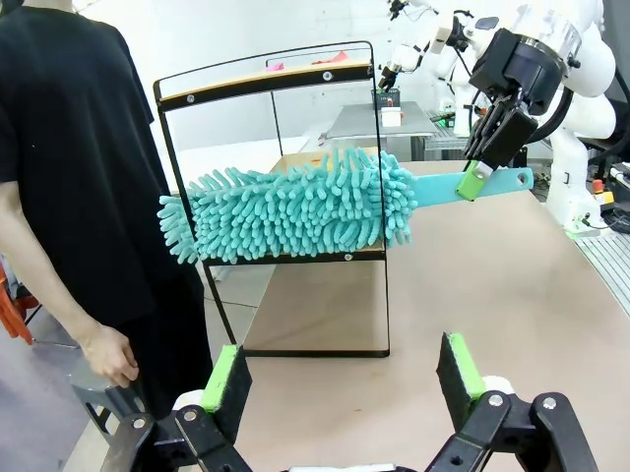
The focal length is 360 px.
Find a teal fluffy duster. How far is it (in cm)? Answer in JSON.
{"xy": [296, 210], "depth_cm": 34.4}
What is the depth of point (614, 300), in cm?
43.1
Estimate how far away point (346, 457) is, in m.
0.317
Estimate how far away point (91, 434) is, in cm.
115.3
